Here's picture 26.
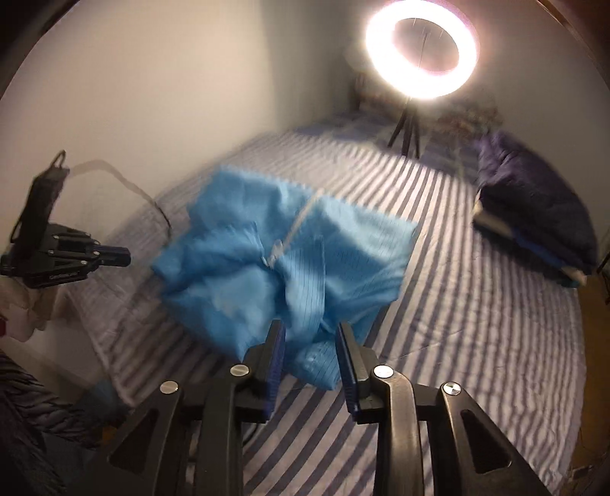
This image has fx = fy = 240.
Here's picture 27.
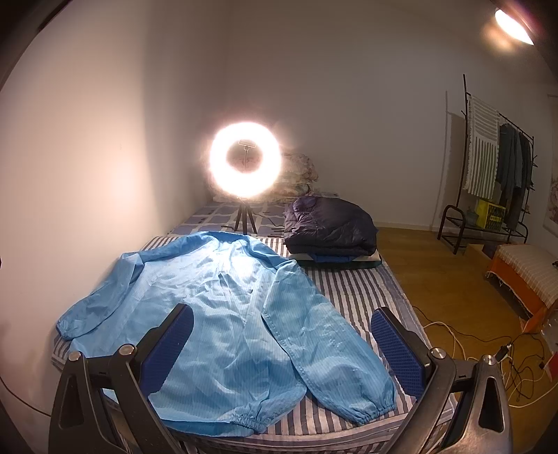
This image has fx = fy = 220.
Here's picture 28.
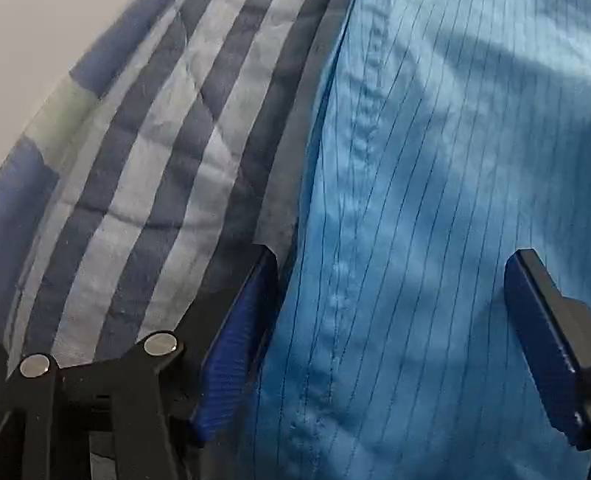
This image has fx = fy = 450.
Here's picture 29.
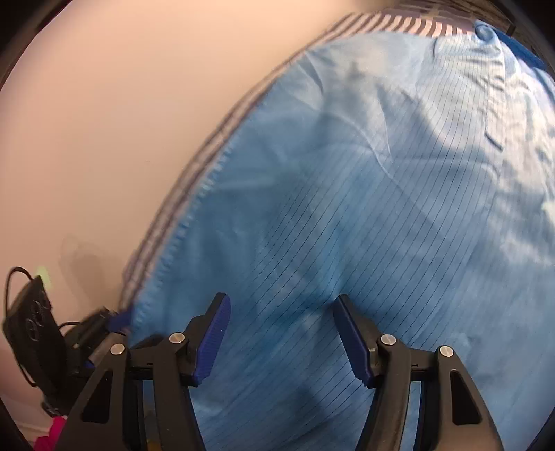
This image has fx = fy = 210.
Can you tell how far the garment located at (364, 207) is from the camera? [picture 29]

12.3cm

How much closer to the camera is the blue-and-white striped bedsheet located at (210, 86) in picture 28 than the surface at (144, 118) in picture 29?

3.9cm

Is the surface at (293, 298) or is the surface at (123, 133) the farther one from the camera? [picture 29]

The surface at (123, 133)

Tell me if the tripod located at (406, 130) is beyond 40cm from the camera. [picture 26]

Yes

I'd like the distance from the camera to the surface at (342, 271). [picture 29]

11.9cm

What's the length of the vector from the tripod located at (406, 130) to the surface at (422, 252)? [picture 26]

43.3cm

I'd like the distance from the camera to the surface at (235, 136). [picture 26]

62.6cm

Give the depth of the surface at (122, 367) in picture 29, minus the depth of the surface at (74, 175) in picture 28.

-8.7cm

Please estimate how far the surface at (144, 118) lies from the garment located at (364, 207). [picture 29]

25.9cm

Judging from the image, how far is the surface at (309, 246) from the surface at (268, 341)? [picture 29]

6.6cm

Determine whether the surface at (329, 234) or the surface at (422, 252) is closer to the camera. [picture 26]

The surface at (329, 234)

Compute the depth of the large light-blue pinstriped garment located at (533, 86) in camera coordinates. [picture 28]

16.2cm

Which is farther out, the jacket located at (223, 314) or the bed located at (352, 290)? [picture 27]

The bed

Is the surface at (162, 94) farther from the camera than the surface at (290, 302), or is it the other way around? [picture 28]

The surface at (162, 94)

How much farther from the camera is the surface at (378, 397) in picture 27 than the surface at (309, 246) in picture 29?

16.7cm

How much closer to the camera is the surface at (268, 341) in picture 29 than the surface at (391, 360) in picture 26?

10.3cm

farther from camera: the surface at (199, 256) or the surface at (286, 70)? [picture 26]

The surface at (286, 70)

